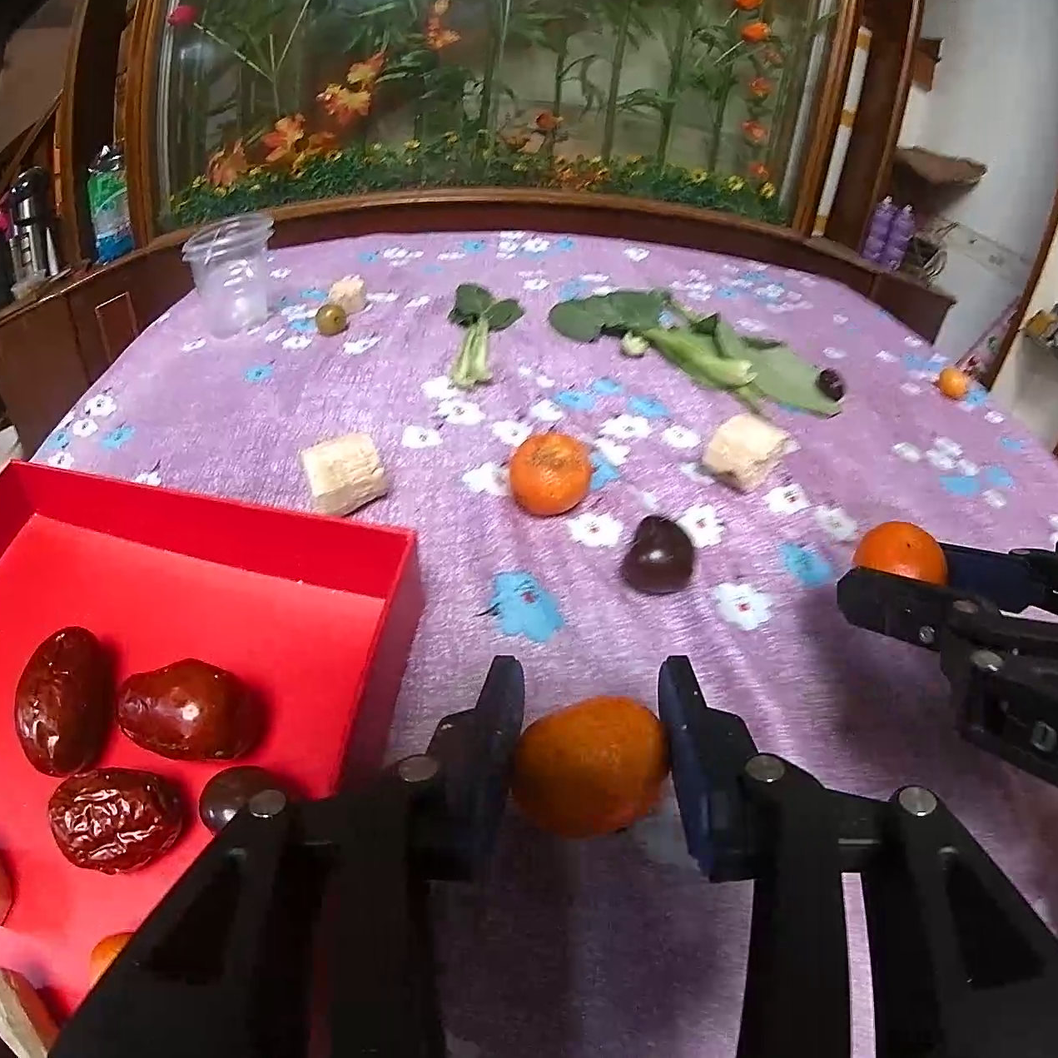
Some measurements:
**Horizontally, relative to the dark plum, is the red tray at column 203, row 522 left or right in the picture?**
Left

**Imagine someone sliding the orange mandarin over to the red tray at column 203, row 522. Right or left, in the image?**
Left

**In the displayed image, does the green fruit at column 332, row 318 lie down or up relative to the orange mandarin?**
Up

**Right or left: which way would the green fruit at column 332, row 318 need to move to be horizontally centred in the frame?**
Right

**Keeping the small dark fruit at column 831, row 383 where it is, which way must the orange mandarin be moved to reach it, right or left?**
Right

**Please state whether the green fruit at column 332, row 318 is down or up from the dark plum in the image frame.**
Up

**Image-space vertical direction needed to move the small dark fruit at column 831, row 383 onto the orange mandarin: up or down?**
Down

